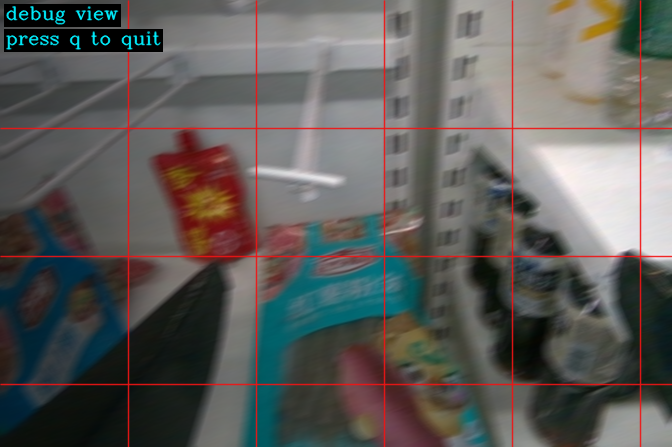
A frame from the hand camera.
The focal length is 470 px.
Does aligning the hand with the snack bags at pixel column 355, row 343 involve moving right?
no

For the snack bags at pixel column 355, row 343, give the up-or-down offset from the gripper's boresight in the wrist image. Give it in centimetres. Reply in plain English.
The TCP, moving up or down in the tool frame to center on the snack bags at pixel column 355, row 343, needs to go 28.6 cm down.

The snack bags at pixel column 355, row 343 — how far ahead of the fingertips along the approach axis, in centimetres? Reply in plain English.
In the gripper's forward direction, the gap from the tips to the snack bags at pixel column 355, row 343 measures 22.2 cm.

